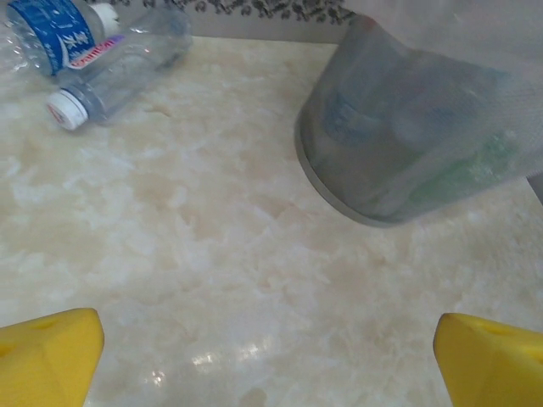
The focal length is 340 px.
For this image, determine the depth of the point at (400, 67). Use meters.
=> Approximately 0.252 m
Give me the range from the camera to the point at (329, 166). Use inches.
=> Approximately 14.5 in
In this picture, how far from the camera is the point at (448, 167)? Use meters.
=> Approximately 0.283 m
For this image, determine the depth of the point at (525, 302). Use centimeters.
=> Approximately 45.8 cm
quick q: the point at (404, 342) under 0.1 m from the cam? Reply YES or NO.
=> NO
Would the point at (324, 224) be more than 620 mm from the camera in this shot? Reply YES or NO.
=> NO
